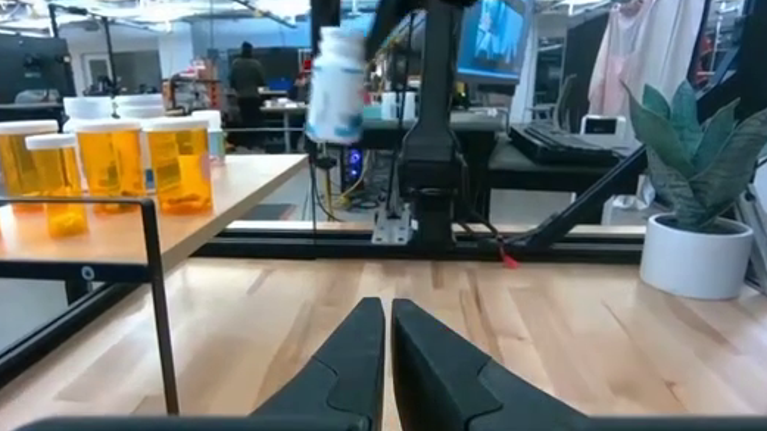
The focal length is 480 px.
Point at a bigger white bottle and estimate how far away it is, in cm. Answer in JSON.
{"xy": [334, 108], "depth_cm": 36.4}
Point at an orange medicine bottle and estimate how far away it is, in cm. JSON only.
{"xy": [178, 134], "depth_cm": 35.1}
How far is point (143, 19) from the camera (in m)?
4.152
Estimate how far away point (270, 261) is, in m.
0.660
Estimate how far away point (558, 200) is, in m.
0.997
